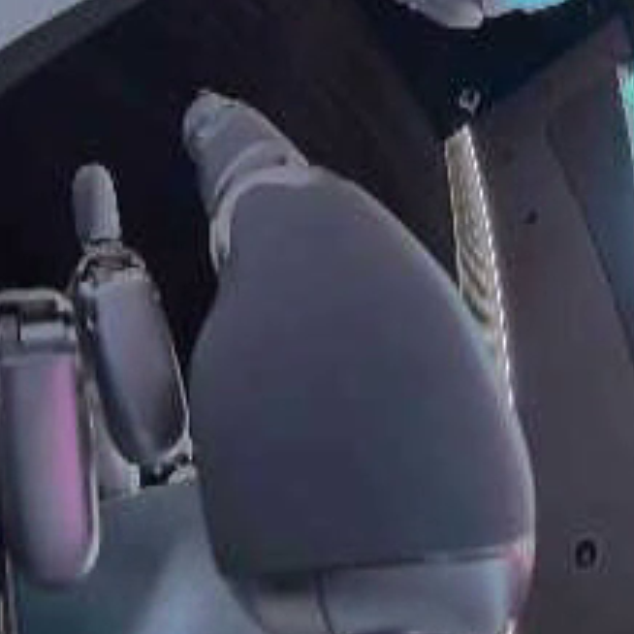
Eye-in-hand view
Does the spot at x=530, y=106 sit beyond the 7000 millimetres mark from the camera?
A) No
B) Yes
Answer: A) No
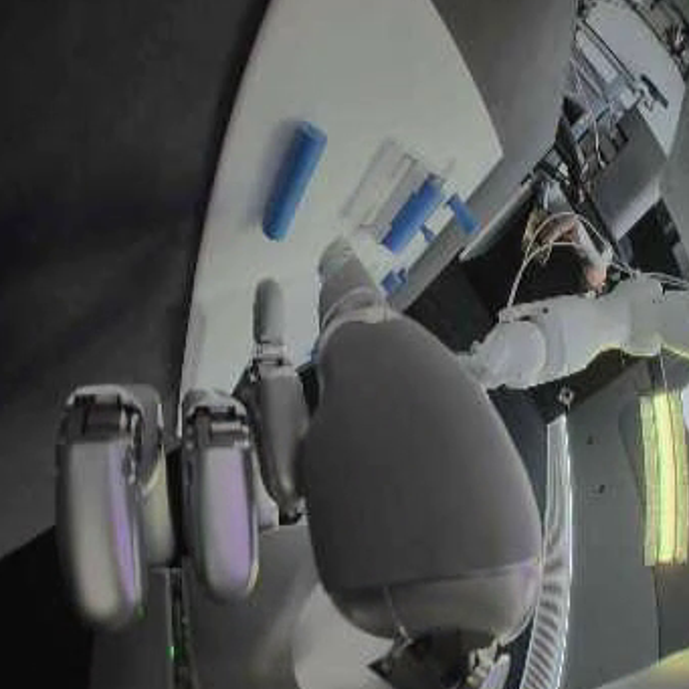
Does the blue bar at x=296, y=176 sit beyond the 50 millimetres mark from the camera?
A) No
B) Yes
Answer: B) Yes
